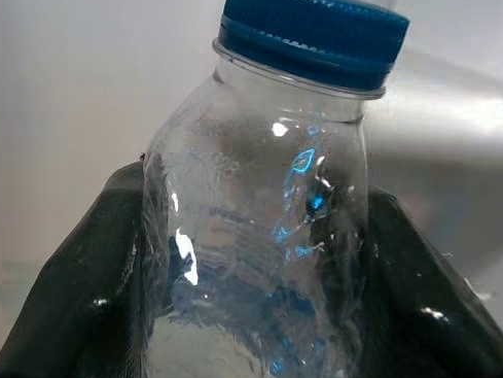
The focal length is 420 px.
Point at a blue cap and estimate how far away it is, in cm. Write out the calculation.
Pixel: (313, 27)
Endpoints: (224, 8), (396, 58)
Span in pixels = sqrt((396 - 224)^2 + (58 - 8)^2) = 179 px
Actual span ≈ 2.9 cm
Distance from the camera = focal length * actual span / span in pixels = 420 * 2.9 / 179 = 6.8 cm
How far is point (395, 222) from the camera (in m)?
0.07
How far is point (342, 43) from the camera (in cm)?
6.3
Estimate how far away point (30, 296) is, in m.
0.06
